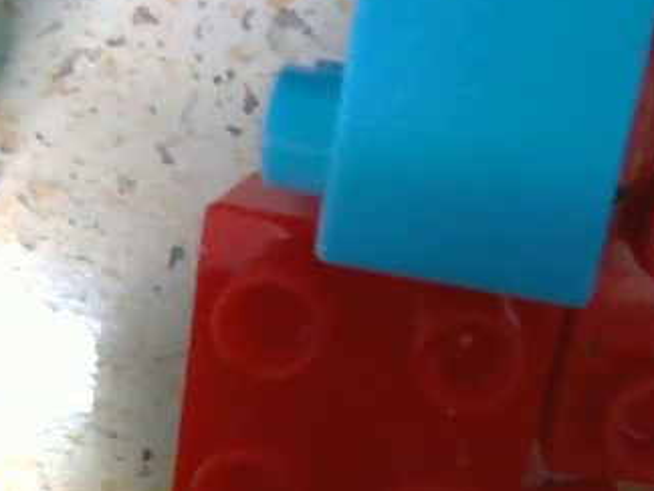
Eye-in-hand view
Input: Compute the depth of the surface at <206, 447> in camera coordinates. (in mm) Digits only.
Output: 71
Input: Give me the depth of the surface at <291, 461>. (in mm) Digits only.
Output: 70
Input: Estimate the distance from the camera to the surface at <390, 360>. (in mm) Digits only.
Output: 66
